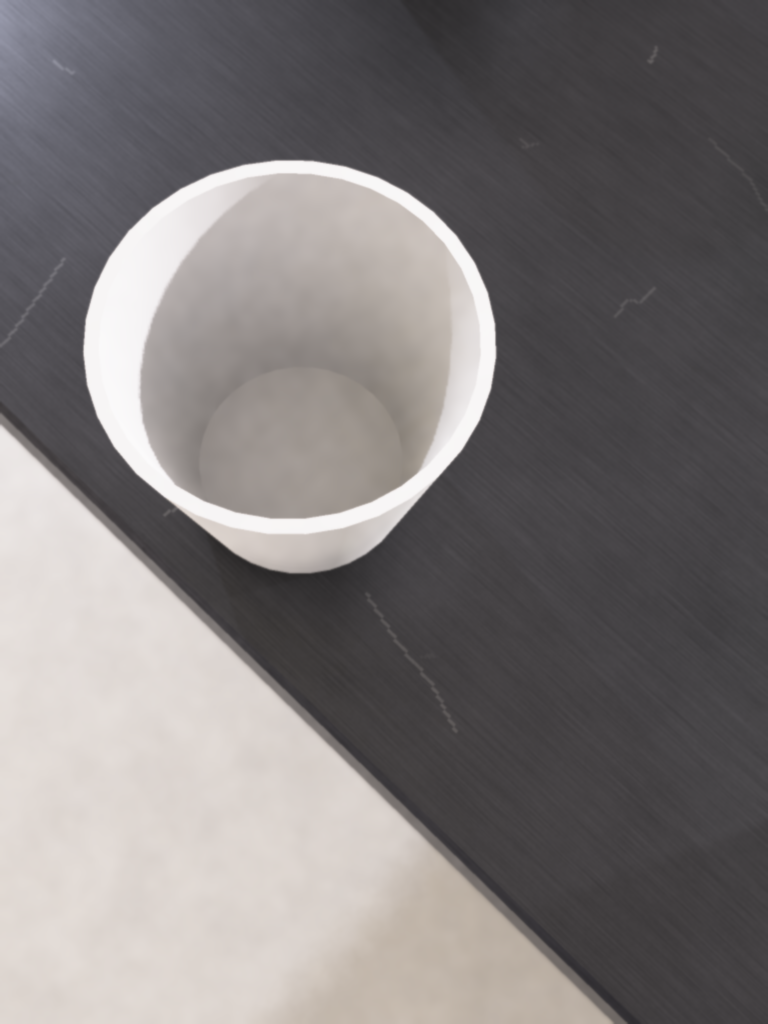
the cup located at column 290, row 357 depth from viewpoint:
32.3 centimetres
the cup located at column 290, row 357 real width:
8.3 centimetres
